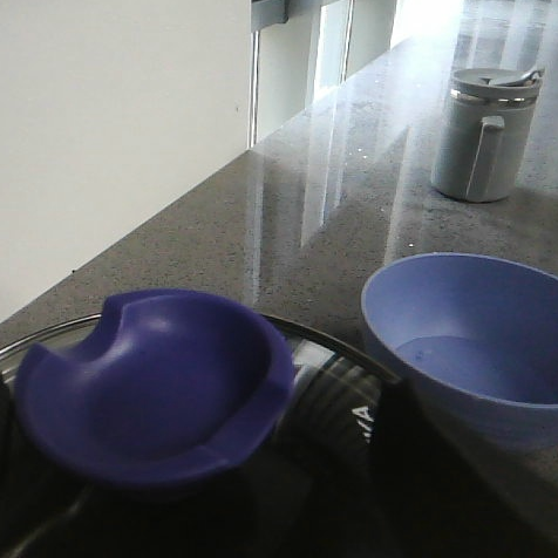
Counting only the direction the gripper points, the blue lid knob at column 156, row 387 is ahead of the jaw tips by 0.7in.
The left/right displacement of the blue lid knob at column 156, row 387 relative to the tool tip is 0.4in to the left.
